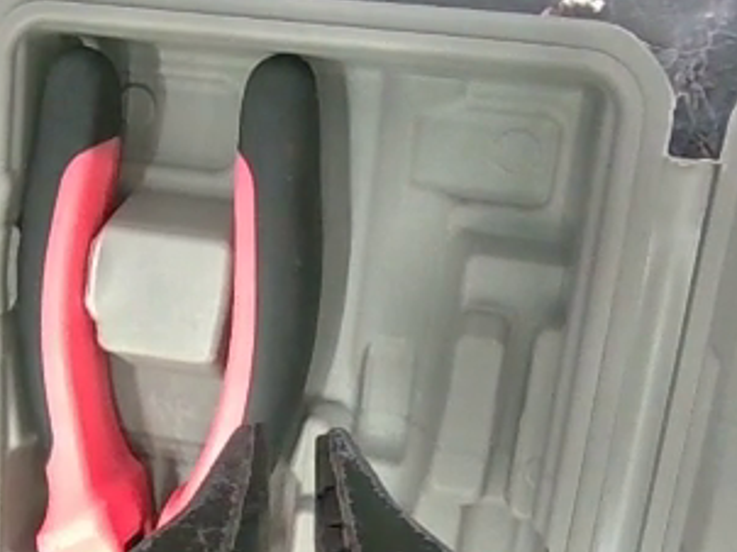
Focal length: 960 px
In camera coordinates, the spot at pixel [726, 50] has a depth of 18 centimeters.
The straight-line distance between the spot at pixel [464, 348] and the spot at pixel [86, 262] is 7 centimeters.
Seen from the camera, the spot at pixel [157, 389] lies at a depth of 19 centimeters.
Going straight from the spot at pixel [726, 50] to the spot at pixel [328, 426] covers 10 centimeters.
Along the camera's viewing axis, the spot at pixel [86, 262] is 18 centimeters out.
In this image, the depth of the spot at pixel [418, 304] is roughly 17 centimeters.
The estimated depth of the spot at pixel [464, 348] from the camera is 17 centimeters.
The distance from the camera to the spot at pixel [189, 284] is 18 centimeters.
